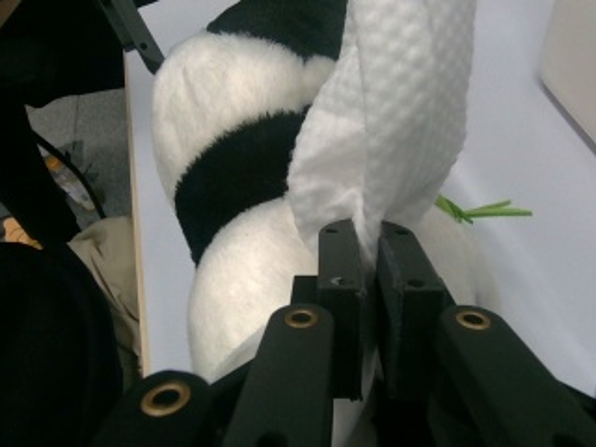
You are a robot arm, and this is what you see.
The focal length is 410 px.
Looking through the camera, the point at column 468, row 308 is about 0.07 meters away.
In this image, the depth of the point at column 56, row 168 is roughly 1.15 meters.
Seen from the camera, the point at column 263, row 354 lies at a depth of 0.06 meters.
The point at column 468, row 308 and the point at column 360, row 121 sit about 0.05 meters from each other.
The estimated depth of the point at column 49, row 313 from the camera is 0.34 meters.
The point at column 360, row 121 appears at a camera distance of 0.09 meters.
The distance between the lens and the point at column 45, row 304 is 0.35 meters.
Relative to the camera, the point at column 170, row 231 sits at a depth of 0.30 meters.
